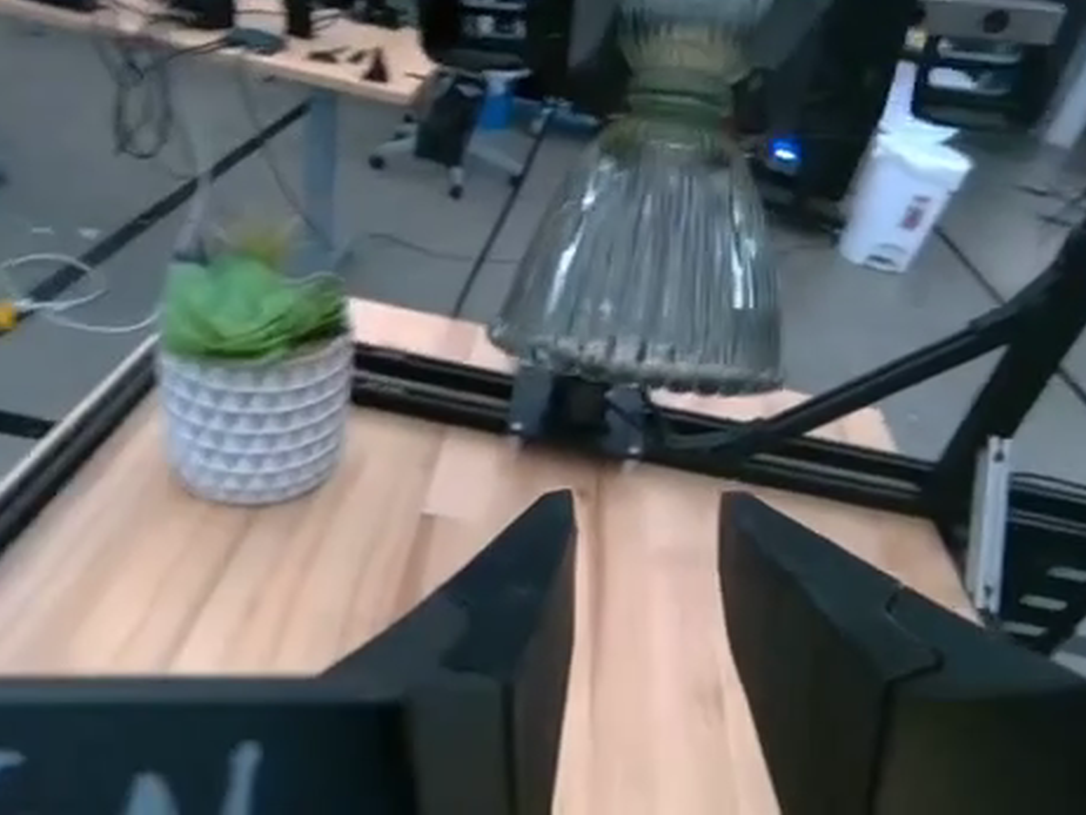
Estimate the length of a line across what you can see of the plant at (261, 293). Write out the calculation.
Real span ≈ 12.0 cm
Opposite edges: (162, 302), (340, 286)
Span in the image = √((340 − 162)² + (302 − 286)²) = 179 px
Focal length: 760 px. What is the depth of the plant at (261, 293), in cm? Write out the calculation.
Distance from the camera = focal length × real span / span in the image = 760 × 12.0 / 179 = 50.9 cm
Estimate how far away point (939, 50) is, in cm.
20.6
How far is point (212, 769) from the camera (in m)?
0.035
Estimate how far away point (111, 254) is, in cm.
240.2
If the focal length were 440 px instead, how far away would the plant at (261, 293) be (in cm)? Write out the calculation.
Distance from the camera = focal length × real span / span in the image = 440 × 12.0 / 179 = 29.5 cm
